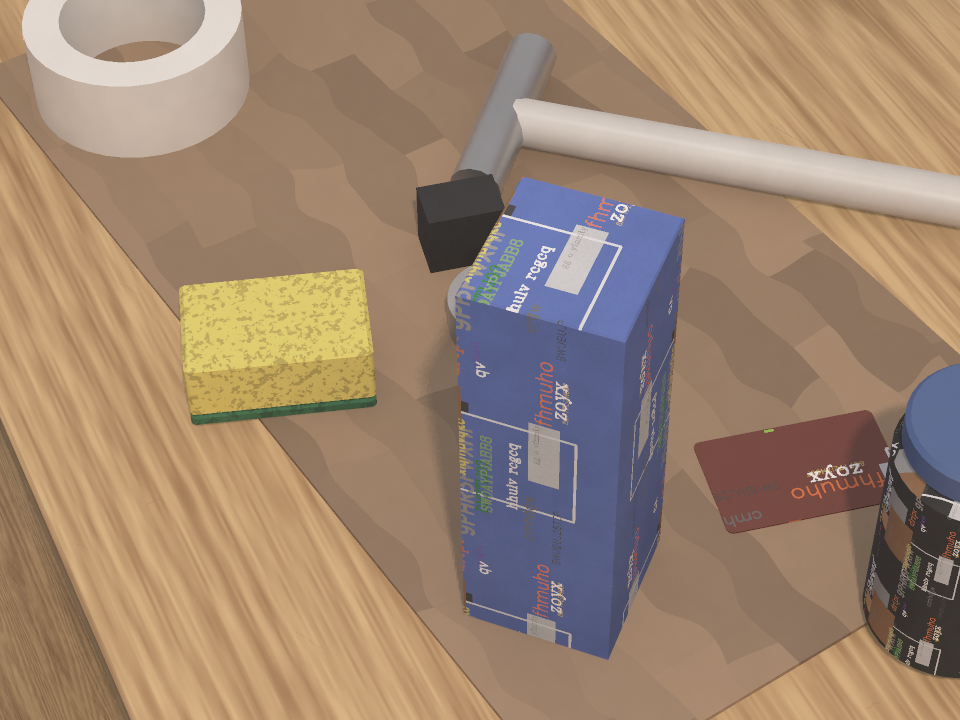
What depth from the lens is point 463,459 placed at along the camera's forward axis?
879mm

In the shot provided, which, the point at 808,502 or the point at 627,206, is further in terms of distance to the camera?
the point at 808,502

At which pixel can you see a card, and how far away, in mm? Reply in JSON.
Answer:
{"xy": [796, 471], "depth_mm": 1008}

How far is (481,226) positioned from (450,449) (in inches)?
4.86

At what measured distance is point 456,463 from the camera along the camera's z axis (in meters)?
1.014

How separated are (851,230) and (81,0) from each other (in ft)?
1.382

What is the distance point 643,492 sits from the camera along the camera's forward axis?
91.1 centimetres

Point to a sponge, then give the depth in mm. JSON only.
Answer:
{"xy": [277, 346], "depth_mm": 1012}

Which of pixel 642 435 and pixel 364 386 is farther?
pixel 364 386

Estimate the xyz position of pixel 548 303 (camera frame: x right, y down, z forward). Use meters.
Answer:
(0.025, -0.020, 0.808)

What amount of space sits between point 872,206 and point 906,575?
27.1 centimetres

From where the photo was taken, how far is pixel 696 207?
112.7cm

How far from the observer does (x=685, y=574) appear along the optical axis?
0.970 m

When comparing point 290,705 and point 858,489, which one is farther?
point 858,489

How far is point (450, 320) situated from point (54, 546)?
0.213 m

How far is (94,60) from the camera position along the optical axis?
113.5cm

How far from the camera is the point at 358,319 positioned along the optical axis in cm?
102.3

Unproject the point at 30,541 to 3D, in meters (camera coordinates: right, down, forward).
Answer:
(-0.392, 0.158, 1.948)

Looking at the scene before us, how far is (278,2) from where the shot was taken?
124.2 cm
